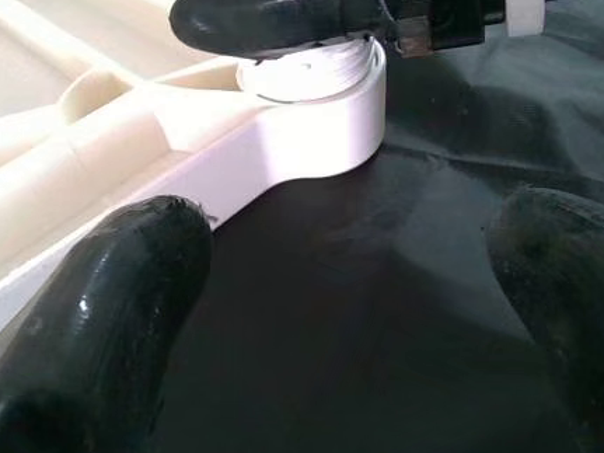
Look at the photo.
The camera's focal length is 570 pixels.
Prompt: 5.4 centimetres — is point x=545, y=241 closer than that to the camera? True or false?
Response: false

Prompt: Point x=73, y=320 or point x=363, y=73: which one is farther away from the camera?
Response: point x=363, y=73

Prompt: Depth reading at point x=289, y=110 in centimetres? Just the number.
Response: 18.1

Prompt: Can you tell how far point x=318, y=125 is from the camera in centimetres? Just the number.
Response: 18.7

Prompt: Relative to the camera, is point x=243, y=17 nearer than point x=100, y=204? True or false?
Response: true

